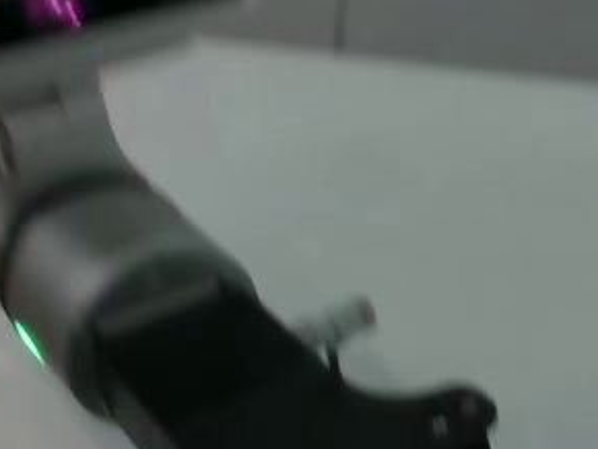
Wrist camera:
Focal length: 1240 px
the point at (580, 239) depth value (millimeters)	645
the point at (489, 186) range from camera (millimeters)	668
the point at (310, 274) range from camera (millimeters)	599
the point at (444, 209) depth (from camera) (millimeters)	649
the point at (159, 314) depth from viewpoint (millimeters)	322
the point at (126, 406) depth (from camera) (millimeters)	310
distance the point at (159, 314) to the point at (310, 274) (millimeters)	280
